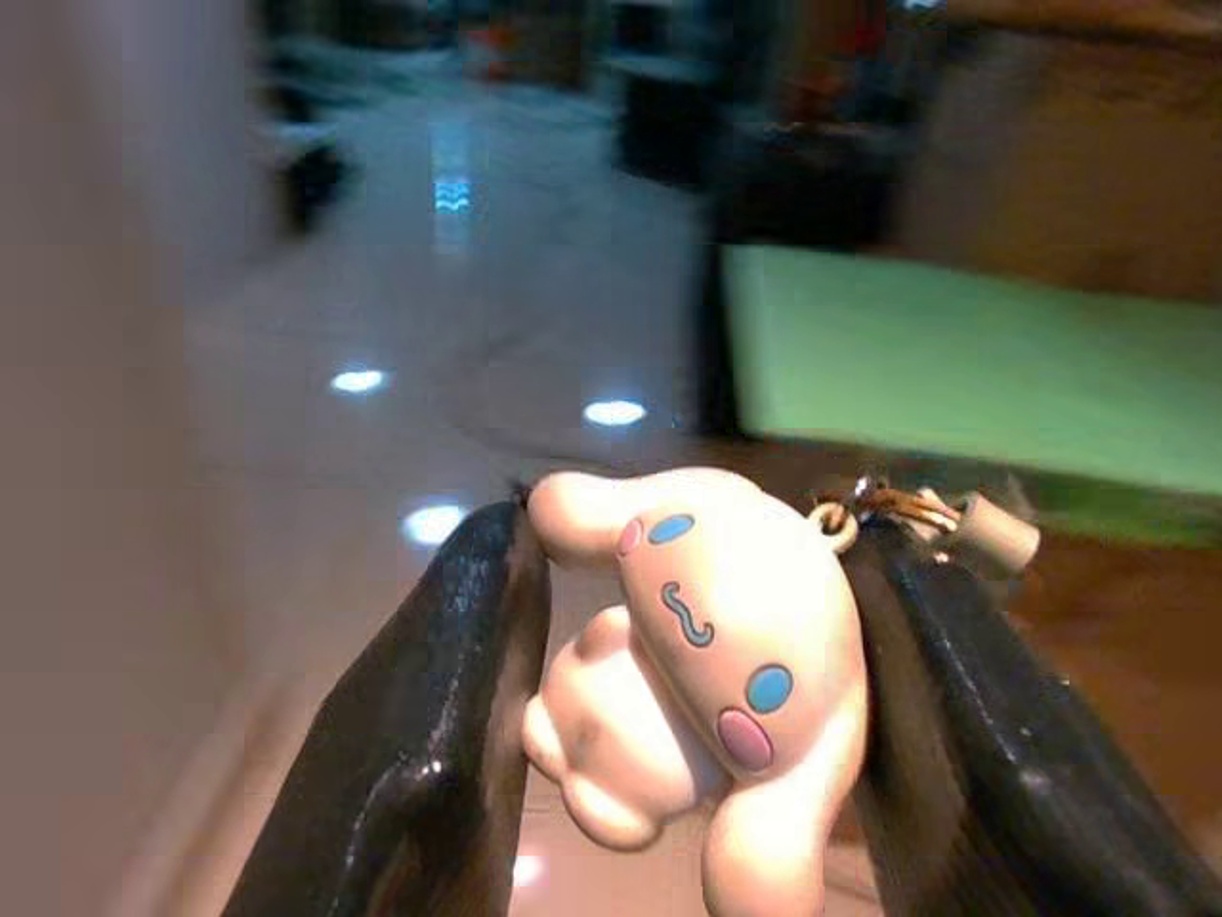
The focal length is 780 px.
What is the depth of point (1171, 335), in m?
0.817
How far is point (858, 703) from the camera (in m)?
0.075
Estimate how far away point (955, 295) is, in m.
0.839
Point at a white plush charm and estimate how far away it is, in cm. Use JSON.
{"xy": [715, 686], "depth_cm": 7.3}
